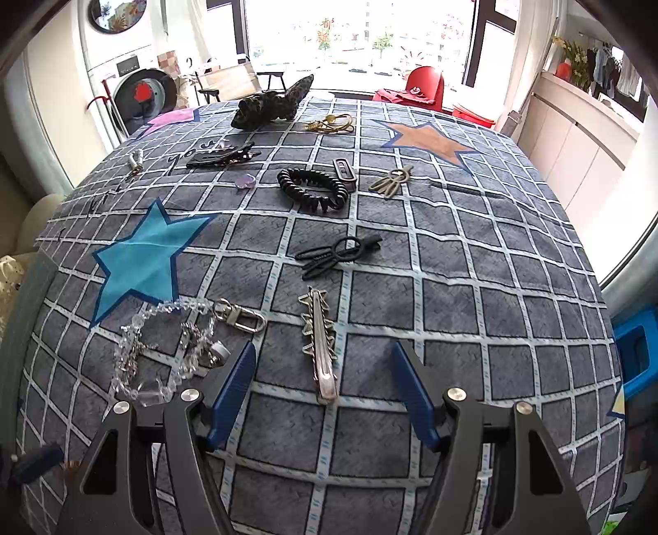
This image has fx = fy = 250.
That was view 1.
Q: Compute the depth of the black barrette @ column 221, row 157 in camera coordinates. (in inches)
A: 9.1 inches
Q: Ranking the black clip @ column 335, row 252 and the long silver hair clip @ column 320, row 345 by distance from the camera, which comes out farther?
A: the black clip
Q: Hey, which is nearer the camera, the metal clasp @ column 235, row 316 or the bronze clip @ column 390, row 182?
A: the metal clasp
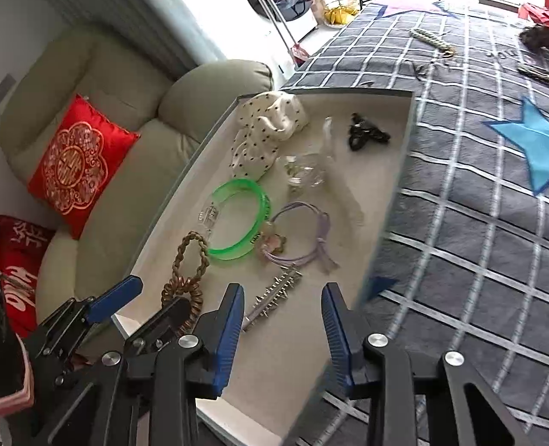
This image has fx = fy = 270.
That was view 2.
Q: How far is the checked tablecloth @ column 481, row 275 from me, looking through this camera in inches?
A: 5.2 inches
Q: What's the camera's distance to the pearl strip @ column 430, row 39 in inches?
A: 9.9 inches
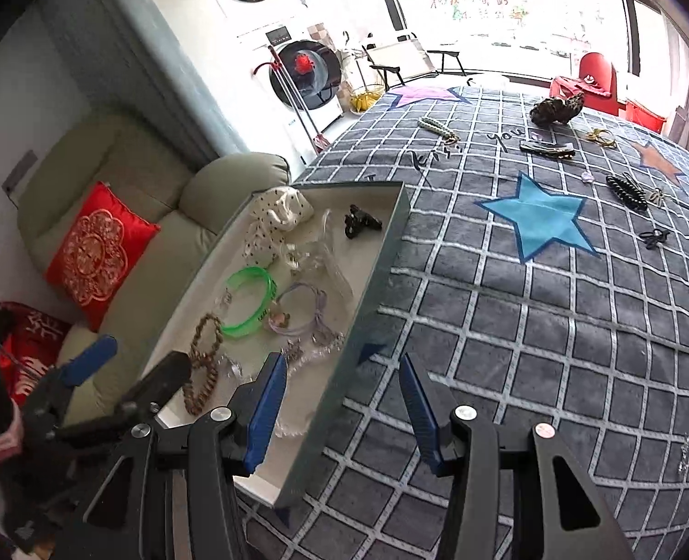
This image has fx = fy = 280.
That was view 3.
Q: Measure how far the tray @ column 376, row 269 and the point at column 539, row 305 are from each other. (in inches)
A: 5.3 inches
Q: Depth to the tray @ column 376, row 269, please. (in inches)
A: 8.4 inches
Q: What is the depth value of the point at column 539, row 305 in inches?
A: 7.1 inches
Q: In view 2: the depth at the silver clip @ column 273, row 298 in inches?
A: 7.4 inches
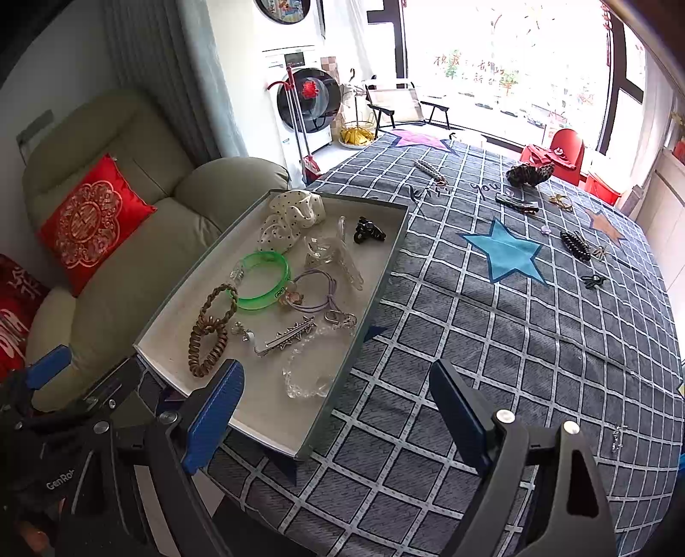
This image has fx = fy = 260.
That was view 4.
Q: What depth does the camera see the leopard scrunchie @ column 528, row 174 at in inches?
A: 14.1 inches
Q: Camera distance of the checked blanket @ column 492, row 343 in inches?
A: 8.5 inches
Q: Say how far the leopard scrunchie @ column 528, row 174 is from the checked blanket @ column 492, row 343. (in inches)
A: 14.7 inches
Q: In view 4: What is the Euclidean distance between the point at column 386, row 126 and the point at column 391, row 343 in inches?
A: 64.7 inches
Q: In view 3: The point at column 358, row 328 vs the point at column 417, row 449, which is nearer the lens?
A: the point at column 417, row 449
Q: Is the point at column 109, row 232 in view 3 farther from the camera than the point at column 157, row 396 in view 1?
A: yes
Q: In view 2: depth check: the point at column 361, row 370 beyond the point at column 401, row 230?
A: no
